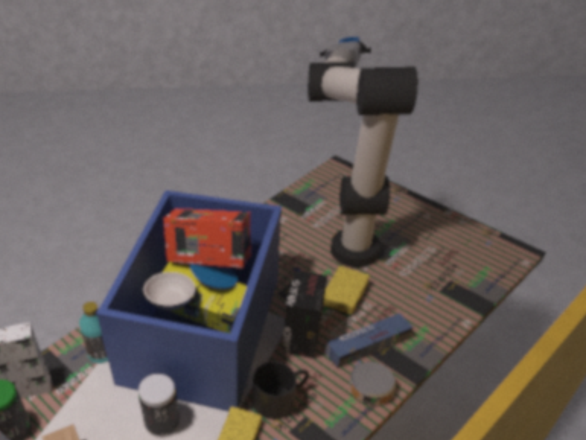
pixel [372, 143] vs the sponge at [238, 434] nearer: The sponge at [238, 434]
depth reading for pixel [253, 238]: 1.38 m
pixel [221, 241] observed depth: 1.24 m
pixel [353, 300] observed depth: 1.39 m
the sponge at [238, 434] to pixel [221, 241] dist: 0.38 m
